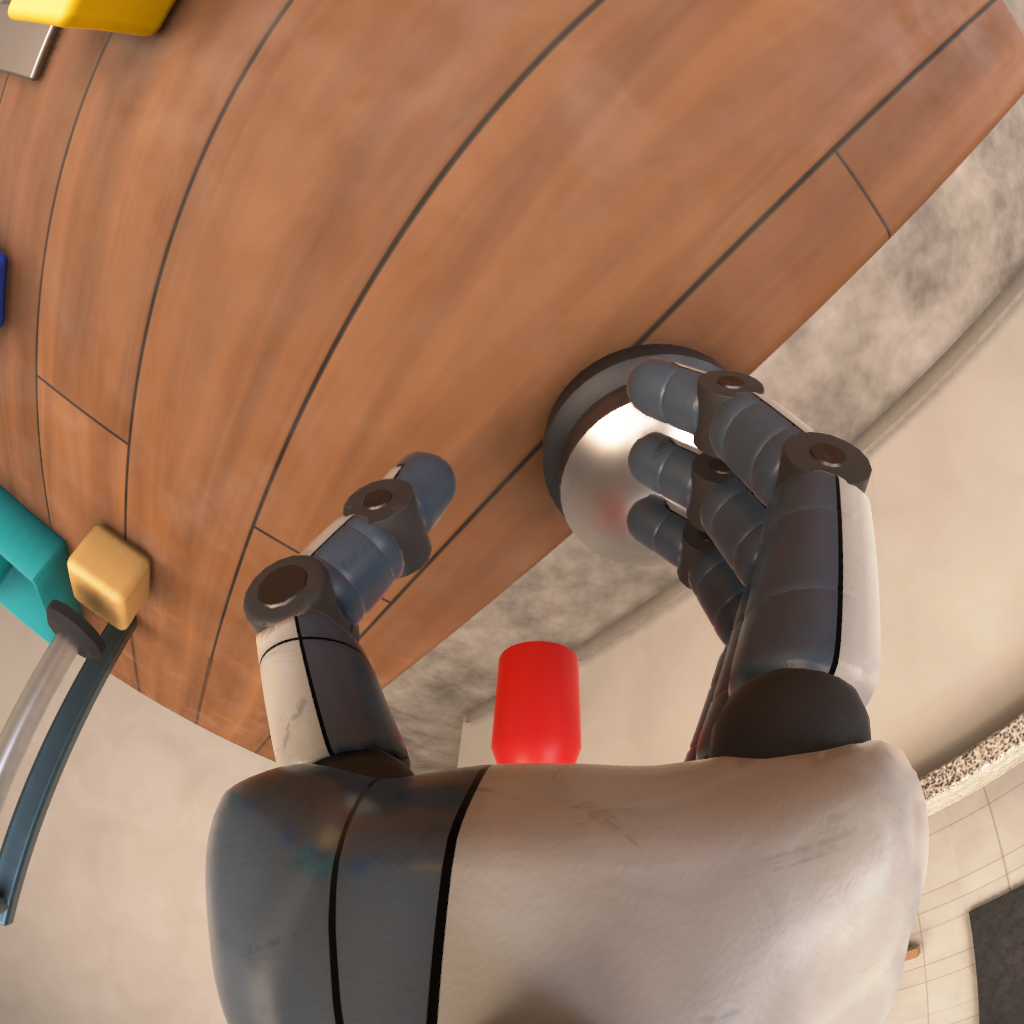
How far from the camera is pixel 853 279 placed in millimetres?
808

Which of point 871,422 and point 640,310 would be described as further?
point 871,422

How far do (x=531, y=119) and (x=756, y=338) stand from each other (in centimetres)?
12.3

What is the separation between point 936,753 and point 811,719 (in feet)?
3.457

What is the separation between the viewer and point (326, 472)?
222 millimetres

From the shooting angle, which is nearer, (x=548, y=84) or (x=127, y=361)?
(x=548, y=84)

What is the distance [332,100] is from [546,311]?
0.396 feet

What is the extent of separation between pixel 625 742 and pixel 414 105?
59.32 inches

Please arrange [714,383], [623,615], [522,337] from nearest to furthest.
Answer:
[714,383], [522,337], [623,615]

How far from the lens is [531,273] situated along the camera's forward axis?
15.8cm

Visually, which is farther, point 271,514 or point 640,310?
point 271,514

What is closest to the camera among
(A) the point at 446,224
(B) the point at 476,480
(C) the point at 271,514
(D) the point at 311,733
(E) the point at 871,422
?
(D) the point at 311,733

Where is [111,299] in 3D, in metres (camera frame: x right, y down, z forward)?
(-0.206, -0.109, 0.157)

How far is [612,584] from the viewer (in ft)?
4.933

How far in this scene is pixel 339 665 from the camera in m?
0.076

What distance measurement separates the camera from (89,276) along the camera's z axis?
5.77 inches

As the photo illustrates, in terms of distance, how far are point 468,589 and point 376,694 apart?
7.66 inches

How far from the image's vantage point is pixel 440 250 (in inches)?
6.02

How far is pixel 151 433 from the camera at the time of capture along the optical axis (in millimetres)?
209

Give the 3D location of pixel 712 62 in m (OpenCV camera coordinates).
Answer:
(0.071, -0.159, 0.096)

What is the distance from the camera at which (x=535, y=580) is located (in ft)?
4.951

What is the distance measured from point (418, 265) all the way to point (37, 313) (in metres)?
0.253

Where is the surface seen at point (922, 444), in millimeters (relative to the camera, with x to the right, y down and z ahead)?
(1094, -180, 881)
